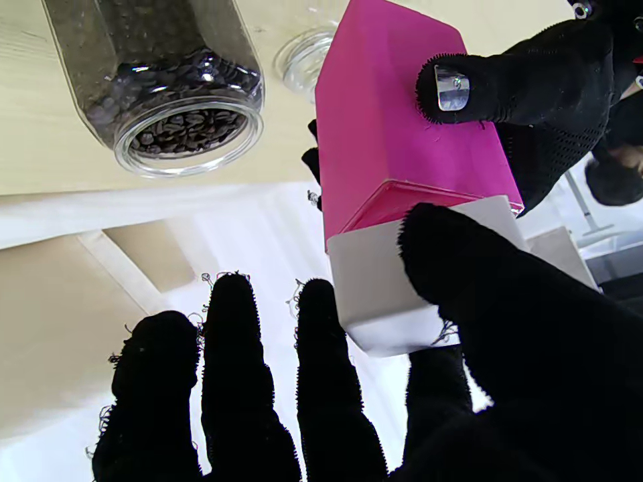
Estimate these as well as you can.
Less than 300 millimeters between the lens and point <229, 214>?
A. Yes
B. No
B. No
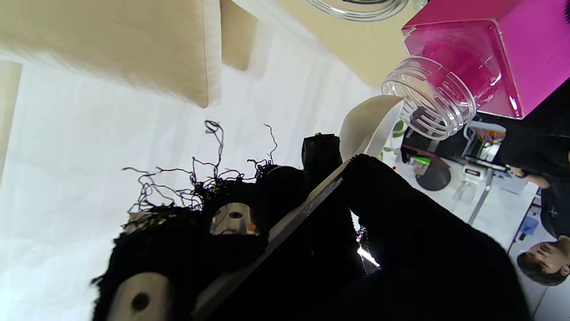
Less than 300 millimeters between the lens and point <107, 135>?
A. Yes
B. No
B. No
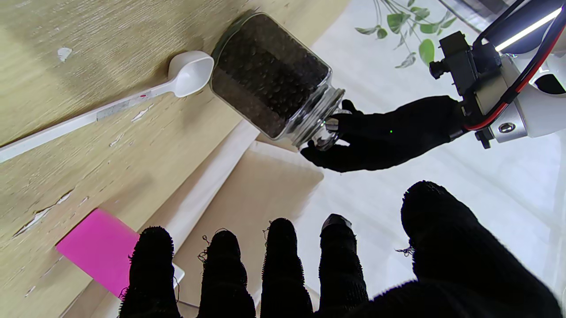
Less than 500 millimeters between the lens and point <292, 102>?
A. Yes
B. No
A. Yes
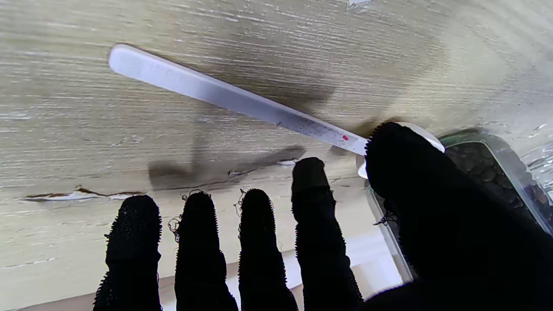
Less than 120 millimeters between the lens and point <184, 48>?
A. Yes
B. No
A. Yes
